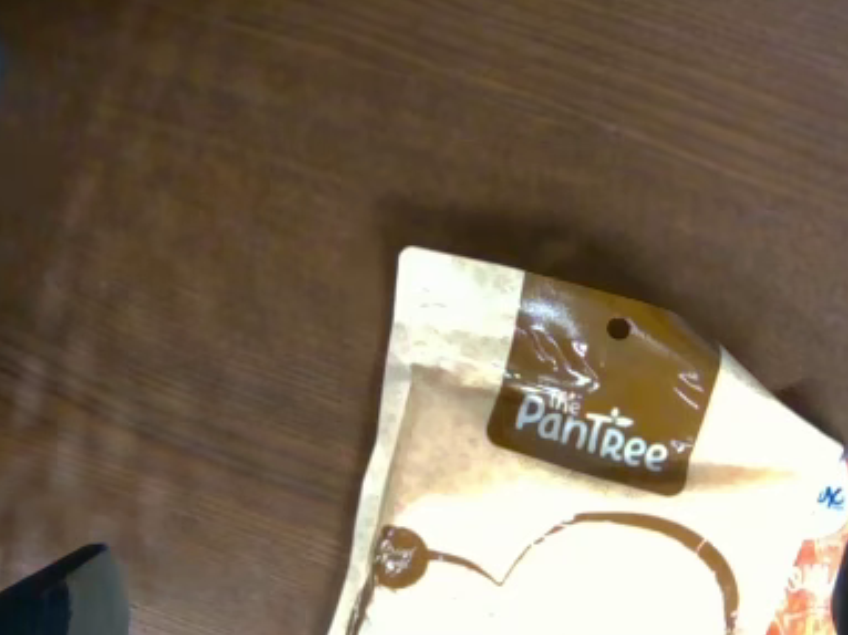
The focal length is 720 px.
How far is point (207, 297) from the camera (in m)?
0.28
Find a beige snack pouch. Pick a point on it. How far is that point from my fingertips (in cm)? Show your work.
Where the fingertips would meet: at (477, 581), depth: about 9.5 cm
Beige snack pouch: at (594, 476), depth: about 24.5 cm
Ahead = object depth - fingertip depth = 24.5 - 9.5 = 15.0 cm
Right of the fingertips: about 3.8 cm
Down from the fingertips: about 1.7 cm
Total distance = sqrt(ahead^2 + right^2 + down^2) = sqrt(15.0^2 + 3.8^2 + 1.7^2) = 15.6 cm
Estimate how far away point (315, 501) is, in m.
0.27
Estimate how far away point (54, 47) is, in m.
0.28
